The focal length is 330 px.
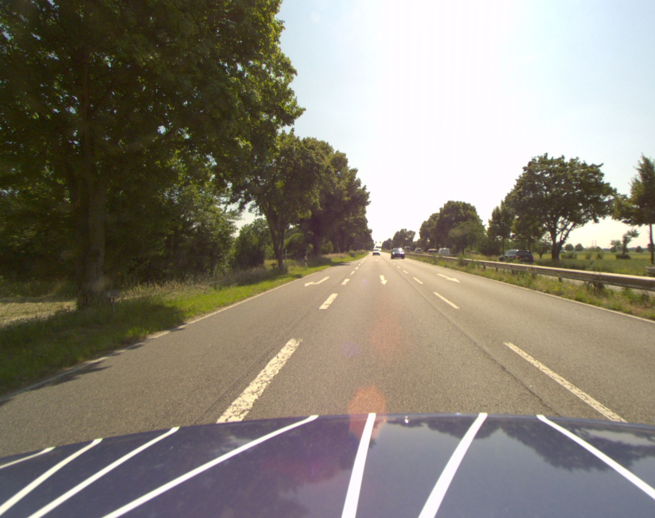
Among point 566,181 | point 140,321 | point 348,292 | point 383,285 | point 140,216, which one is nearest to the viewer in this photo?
point 140,321

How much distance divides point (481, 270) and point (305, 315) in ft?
41.0

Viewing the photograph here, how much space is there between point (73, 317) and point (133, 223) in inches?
105

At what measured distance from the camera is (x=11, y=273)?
26.8 meters

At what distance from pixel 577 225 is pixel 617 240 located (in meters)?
45.0

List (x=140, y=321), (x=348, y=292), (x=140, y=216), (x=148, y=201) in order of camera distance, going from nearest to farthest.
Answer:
(x=140, y=321)
(x=140, y=216)
(x=148, y=201)
(x=348, y=292)

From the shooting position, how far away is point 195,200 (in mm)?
22633

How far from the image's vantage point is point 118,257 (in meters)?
10.1

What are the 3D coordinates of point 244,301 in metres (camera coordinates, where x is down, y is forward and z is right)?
(1.38, 11.48, -2.65)

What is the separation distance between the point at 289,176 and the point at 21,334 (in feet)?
58.5

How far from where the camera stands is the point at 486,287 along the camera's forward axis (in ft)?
40.2

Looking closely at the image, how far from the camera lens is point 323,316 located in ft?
27.7

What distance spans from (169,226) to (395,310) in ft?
23.5

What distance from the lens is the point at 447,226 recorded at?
7504cm

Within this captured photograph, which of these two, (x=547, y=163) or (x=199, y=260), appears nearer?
(x=199, y=260)

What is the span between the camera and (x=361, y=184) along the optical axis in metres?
37.8

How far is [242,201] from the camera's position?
21.6 m

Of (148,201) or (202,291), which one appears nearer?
(148,201)

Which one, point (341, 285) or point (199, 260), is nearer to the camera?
point (341, 285)

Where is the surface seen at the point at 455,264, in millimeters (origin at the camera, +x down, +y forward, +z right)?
(428, 22137, 9132)

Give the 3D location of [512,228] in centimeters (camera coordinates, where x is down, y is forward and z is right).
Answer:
(-445, 4418, 2711)

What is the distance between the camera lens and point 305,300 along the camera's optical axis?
11.4m

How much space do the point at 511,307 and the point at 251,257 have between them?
32.5 meters
